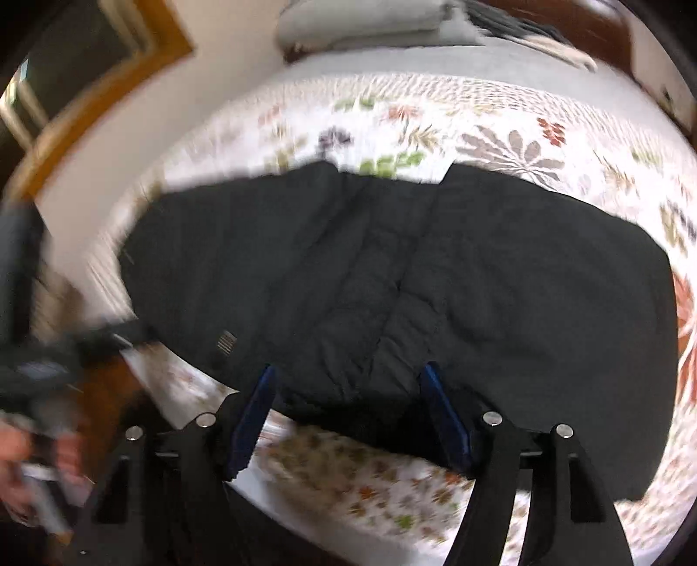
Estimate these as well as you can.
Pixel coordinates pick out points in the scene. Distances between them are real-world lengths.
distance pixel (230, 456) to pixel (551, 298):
7.3 in
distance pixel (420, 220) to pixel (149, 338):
11.7 in
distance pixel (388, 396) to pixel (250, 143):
20.7 in
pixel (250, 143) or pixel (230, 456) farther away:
pixel (250, 143)
